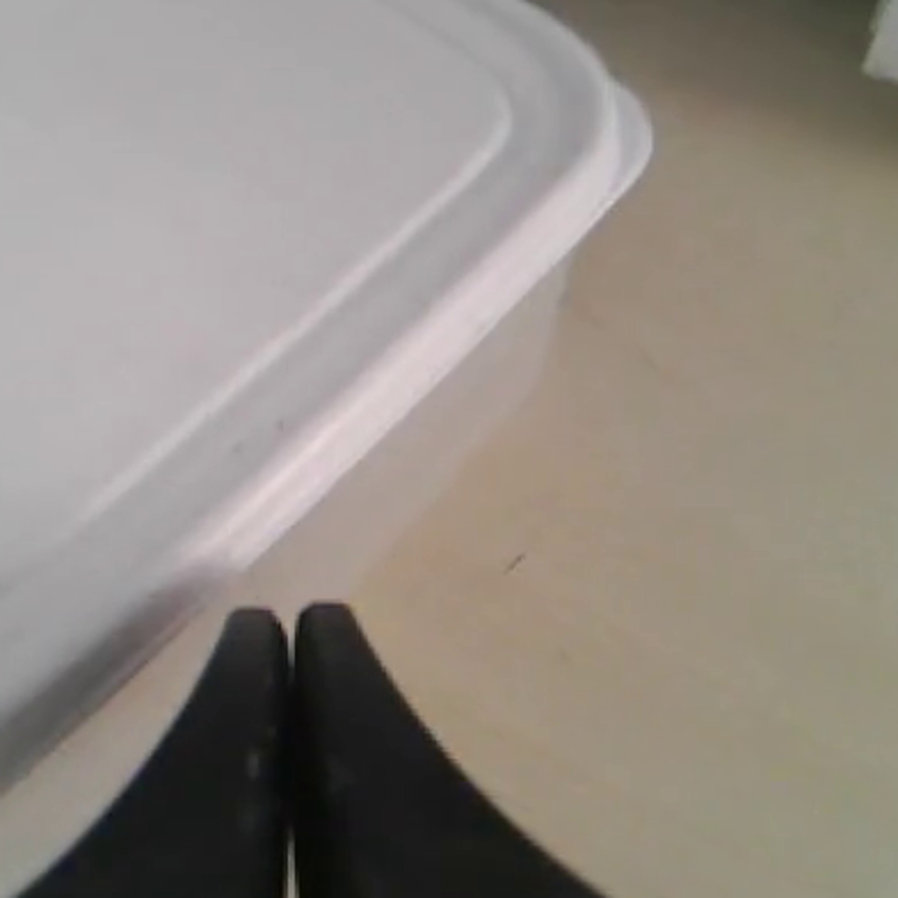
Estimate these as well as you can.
Query: Where is the lid located at x=23, y=229 left-right relative to the gripper fingers, and how far?
Result: 3.7 centimeters left
Query: Determine, in the wrist camera frame, whether the TCP must shift up or down to point straight at the lid located at x=23, y=229.
Result: Up
Query: What distance along the pointing axis separates the jaws from the lid located at x=23, y=229?
Result: 5.8 centimeters
